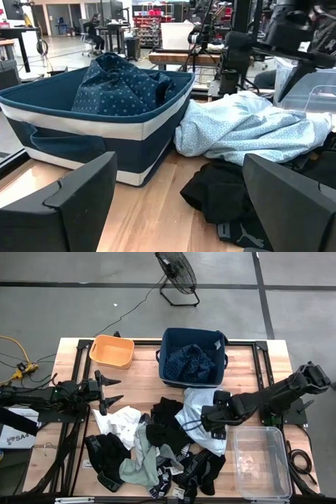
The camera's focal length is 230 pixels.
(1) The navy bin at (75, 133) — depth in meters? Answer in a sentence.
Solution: The navy bin at (75, 133) lies at roughly 0.307 meters from the camera.
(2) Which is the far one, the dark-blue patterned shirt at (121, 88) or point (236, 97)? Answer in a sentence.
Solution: Between the dark-blue patterned shirt at (121, 88) and point (236, 97), the more distant from the lens is point (236, 97).
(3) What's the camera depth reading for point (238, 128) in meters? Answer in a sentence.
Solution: The range from the camera to point (238, 128) is 0.417 meters.
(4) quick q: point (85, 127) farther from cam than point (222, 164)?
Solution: no
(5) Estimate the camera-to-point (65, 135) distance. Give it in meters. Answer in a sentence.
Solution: The camera is separated from point (65, 135) by 0.313 meters.
